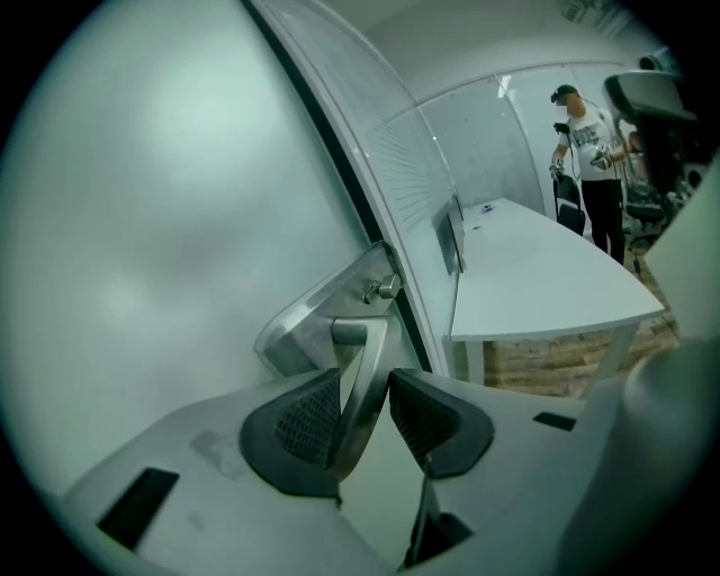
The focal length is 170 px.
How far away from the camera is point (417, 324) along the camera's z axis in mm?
259

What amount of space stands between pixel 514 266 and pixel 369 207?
0.661 metres

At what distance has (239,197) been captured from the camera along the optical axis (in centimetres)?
9.8

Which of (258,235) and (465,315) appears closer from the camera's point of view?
(258,235)

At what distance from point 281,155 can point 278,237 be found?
85mm

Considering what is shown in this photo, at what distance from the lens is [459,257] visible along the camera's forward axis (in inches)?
22.67

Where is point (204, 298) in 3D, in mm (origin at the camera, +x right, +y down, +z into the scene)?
(-94, 7, 79)

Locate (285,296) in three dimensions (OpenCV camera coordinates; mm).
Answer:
(-59, 7, 123)

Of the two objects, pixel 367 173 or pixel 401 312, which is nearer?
pixel 367 173

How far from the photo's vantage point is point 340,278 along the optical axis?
0.148 metres

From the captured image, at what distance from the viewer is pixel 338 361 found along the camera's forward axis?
0.120 metres

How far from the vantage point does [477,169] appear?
5.844 feet

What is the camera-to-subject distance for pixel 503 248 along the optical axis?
67.7 cm

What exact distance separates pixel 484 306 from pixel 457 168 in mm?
2446

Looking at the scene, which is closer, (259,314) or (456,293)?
(259,314)

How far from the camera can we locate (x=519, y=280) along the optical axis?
1.487 feet

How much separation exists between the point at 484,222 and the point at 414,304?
4.473 feet

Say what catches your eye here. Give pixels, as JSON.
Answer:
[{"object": "door handle", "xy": [372, 381]}, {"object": "metal lever handle", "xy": [354, 334]}]
